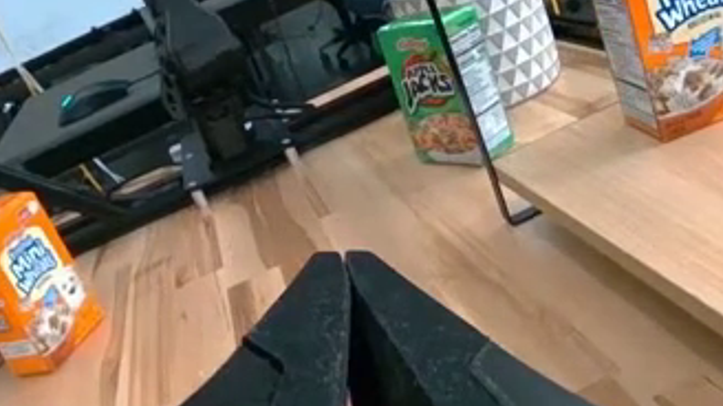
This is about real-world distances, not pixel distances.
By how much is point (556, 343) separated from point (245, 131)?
18.52 inches

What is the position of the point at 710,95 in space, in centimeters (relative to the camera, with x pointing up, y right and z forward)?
(5.9, 18.9, 41.1)

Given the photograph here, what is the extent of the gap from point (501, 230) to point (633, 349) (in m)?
0.148

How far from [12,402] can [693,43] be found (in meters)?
0.512

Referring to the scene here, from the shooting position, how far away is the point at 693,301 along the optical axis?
308 mm

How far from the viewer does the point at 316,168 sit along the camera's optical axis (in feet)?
2.354

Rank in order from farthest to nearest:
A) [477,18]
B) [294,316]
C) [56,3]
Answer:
[56,3] → [477,18] → [294,316]

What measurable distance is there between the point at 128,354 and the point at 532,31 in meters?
0.441

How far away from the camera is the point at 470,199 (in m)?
0.544

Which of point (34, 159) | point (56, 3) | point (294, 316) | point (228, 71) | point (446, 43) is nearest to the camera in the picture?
point (294, 316)

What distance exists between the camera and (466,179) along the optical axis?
0.576 meters

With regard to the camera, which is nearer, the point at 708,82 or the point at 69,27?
the point at 708,82

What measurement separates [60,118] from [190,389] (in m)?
0.817

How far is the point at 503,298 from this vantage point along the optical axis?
0.425 m

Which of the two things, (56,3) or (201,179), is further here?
(56,3)

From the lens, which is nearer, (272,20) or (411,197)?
(411,197)

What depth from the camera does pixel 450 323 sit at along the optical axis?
8.2 cm

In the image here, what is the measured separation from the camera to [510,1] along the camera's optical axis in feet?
2.084

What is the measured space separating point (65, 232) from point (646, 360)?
61.5cm

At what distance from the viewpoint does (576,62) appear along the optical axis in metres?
0.707

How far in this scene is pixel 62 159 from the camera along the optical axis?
3.516 feet

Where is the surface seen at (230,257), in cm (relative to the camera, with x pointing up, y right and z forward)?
(-4.6, -11.4, 60.9)

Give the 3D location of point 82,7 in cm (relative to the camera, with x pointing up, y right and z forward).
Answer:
(77.1, -110.5, 268.7)
